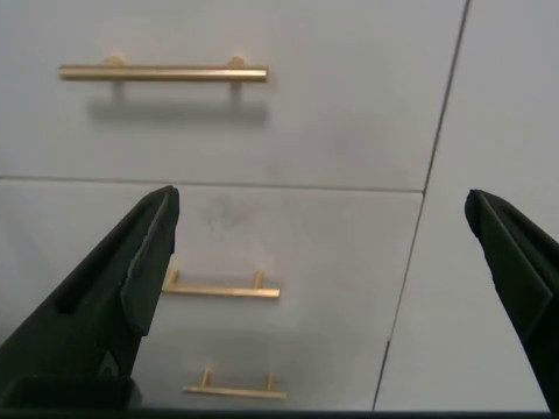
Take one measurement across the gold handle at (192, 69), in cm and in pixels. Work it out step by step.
True span: about 14.6 cm
Edge pixels: (59, 68), (267, 70)
Apparent span = sqrt((267 - 59)^2 + (70 - 68)^2) = 208 px
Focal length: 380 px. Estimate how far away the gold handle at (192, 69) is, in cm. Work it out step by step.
Depth = focal length * true span / apparent span = 380 * 14.6 / 208 = 26.7 cm
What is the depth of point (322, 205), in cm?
37.6
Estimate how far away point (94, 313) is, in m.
0.080
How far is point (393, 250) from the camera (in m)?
0.416
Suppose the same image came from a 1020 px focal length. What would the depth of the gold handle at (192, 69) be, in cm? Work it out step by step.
Depth = focal length * true span / apparent span = 1020 * 14.6 / 208 = 71.6 cm
